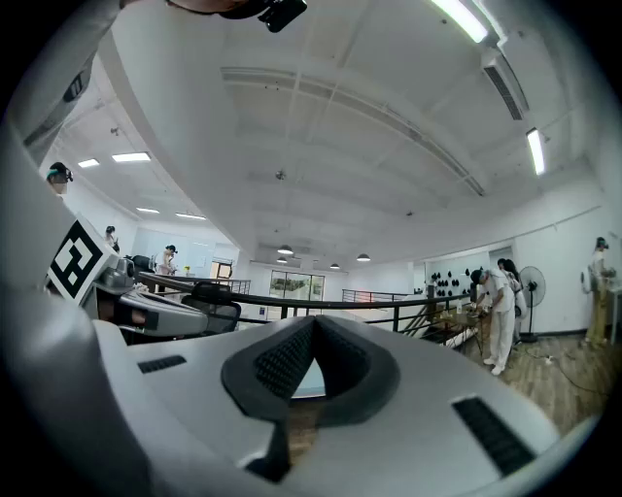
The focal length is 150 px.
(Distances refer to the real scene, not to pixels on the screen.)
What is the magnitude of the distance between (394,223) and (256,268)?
7.46m

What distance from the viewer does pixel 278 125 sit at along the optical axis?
2043mm

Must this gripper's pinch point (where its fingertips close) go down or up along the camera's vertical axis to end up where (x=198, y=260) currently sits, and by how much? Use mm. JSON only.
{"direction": "down", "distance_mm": 567}

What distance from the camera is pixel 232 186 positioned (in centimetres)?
293.0

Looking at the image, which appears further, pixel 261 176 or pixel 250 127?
pixel 261 176

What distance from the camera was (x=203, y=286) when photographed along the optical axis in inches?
40.82

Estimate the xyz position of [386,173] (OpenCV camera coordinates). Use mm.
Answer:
(1572, -1600, 2890)

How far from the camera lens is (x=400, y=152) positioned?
2274 mm

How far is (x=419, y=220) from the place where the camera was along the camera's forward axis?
4.34 metres

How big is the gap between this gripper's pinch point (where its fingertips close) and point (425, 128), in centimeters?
285.9

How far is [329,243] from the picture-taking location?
24.624 feet

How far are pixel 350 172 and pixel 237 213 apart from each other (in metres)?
3.13

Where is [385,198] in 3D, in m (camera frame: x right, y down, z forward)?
(1.986, -1.330, 3.849)

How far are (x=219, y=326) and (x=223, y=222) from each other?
2793 mm

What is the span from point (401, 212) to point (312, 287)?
21.650 feet

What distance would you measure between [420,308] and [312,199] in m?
4.58

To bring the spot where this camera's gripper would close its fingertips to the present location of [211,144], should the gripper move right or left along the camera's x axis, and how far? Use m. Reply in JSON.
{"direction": "left", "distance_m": 1.502}

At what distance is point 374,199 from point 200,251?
6641 millimetres

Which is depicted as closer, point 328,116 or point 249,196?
point 328,116

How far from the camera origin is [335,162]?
2.81 metres

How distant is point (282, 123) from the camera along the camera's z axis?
6.589ft

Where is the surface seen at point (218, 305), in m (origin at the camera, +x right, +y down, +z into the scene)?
(-0.803, 0.498, 1.033)

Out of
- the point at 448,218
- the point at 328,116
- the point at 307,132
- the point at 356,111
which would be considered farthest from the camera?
the point at 448,218

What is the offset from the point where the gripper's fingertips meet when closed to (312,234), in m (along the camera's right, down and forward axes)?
(-0.132, -0.544, 6.563)

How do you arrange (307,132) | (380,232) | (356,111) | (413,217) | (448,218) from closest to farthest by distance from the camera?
(356,111)
(307,132)
(448,218)
(413,217)
(380,232)

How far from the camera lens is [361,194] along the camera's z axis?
3868 mm

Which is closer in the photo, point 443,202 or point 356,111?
point 356,111
